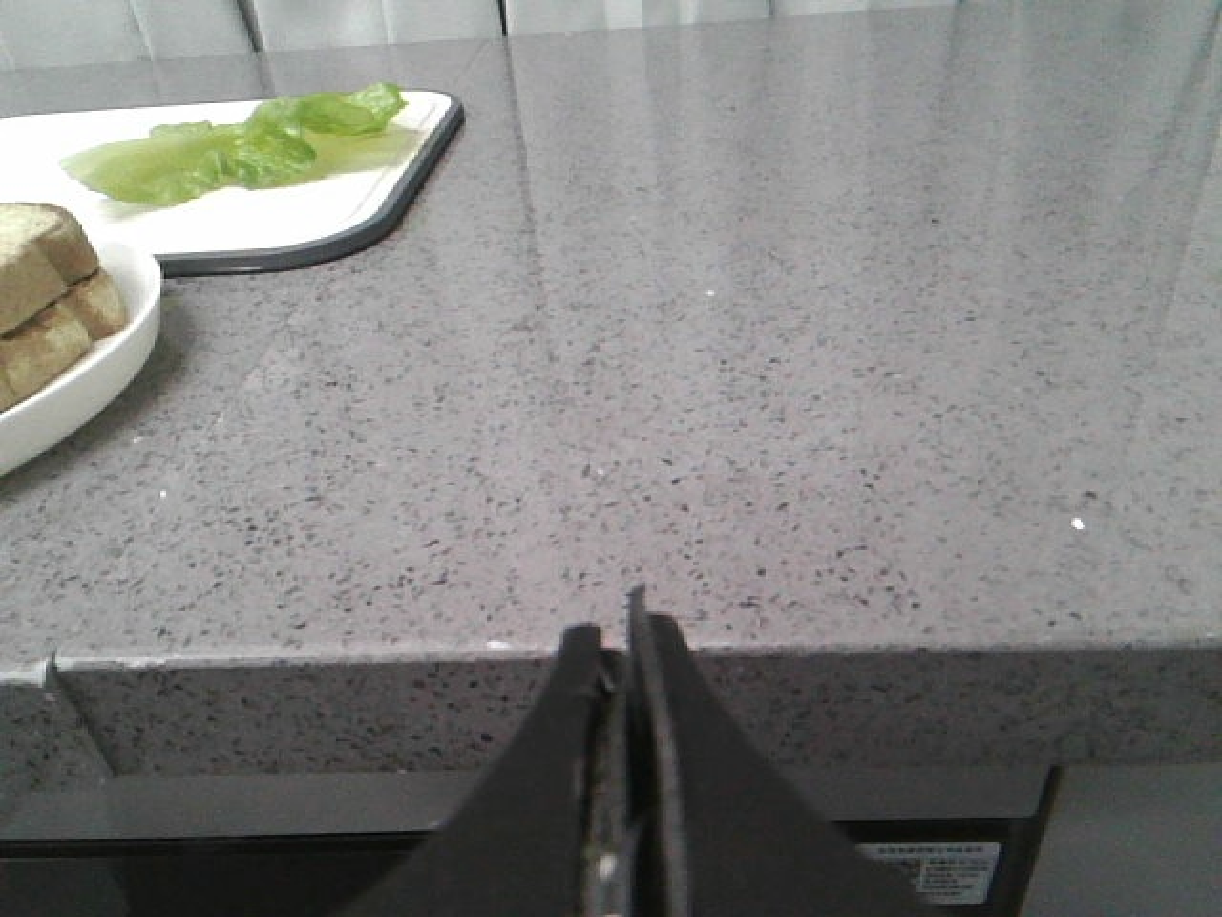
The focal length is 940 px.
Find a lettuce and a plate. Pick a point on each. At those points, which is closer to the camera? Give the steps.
Lettuce: pixel (176, 163), depth: about 43.1 cm
Plate: pixel (90, 383), depth: about 27.0 cm
Compare the depths: 27.0 < 43.1
Closer: plate
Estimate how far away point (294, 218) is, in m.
0.400
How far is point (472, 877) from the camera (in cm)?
6.6
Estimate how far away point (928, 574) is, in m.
0.204
